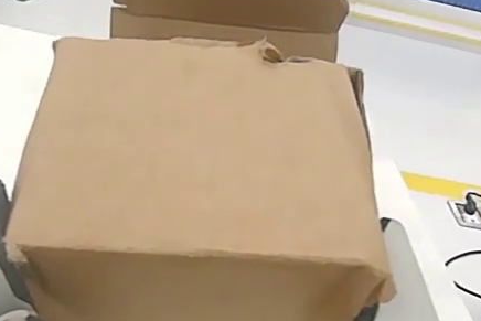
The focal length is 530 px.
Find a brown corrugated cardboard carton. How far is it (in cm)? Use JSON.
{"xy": [195, 243], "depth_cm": 9.3}
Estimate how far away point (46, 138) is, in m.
0.109
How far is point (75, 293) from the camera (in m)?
0.101
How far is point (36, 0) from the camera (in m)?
2.231
